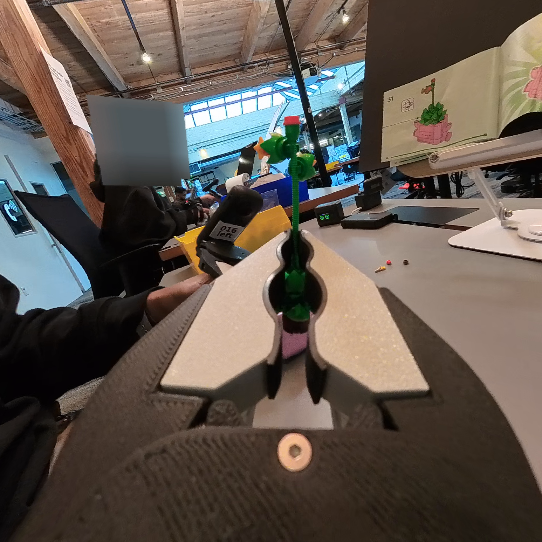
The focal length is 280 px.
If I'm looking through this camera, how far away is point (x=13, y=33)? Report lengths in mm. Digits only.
1621
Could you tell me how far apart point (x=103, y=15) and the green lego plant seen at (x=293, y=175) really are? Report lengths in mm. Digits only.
5276
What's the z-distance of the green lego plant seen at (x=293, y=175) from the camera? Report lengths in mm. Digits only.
123
